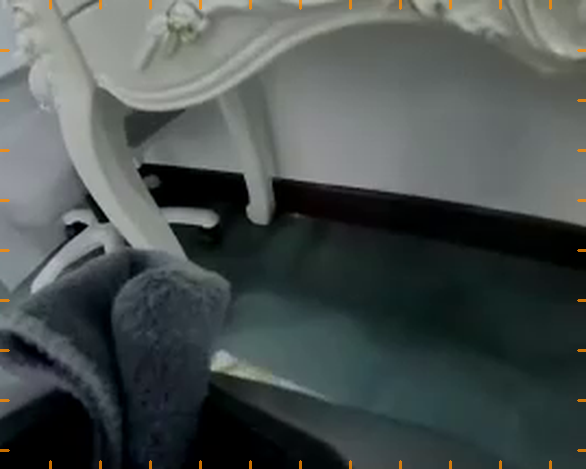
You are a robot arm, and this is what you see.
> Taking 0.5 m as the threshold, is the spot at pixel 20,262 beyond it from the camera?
Yes
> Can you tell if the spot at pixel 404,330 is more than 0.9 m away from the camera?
No
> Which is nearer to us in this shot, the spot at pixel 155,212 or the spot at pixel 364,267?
The spot at pixel 155,212
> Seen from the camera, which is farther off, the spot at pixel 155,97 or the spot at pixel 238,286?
The spot at pixel 238,286
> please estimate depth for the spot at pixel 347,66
Approx. 0.596 m
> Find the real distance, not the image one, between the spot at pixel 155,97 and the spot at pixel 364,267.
Approx. 0.624 m
